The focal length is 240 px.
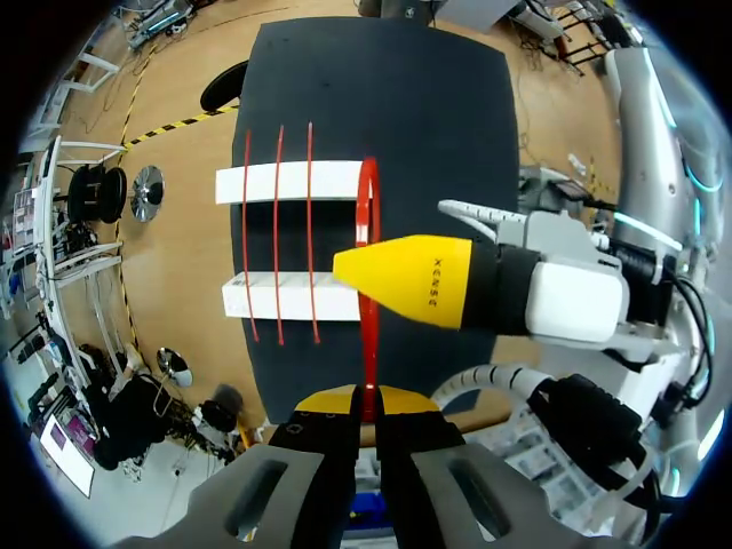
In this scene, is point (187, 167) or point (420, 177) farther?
point (187, 167)

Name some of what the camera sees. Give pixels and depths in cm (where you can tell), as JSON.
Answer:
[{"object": "red tape", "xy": [366, 229]}, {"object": "white bars", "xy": [293, 181], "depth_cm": 35.7}]

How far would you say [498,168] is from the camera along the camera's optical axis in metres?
0.497

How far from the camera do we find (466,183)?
0.501 metres

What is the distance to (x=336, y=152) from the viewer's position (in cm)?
45.0

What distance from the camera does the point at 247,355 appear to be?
140.0cm

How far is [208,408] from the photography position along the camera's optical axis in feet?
4.045

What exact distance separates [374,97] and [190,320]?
163.2 centimetres

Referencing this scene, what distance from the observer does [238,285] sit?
40.3cm

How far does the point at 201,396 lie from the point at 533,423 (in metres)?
3.074

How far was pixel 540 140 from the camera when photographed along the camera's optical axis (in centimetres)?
120.1

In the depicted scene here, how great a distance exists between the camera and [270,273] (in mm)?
492

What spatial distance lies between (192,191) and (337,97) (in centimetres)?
118.4

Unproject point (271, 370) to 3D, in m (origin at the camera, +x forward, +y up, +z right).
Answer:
(0.573, -0.231, -0.264)

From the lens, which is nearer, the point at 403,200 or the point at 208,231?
the point at 403,200

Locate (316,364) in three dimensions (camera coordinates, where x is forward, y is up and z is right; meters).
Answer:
(0.583, -0.208, -0.141)

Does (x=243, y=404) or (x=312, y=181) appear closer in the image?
(x=312, y=181)

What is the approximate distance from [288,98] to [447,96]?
14.47 inches
